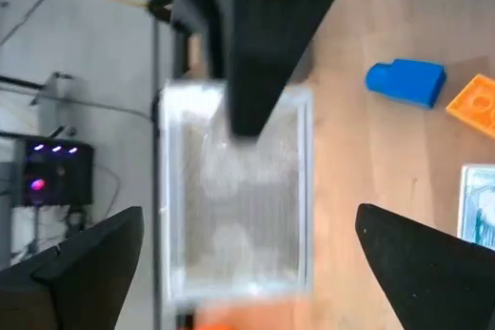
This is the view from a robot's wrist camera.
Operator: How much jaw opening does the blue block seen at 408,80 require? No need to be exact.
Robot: Maybe 3 centimeters.
